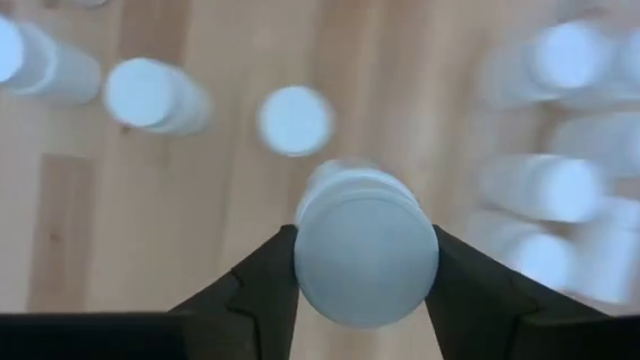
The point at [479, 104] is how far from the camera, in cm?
26.6 cm
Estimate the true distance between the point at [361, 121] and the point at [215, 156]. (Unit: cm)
10.8 cm
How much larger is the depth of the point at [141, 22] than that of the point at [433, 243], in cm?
16.5 cm
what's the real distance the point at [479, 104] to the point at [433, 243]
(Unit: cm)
21.1 cm
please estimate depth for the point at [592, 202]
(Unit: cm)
19.8 cm
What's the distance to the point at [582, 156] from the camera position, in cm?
23.1 cm
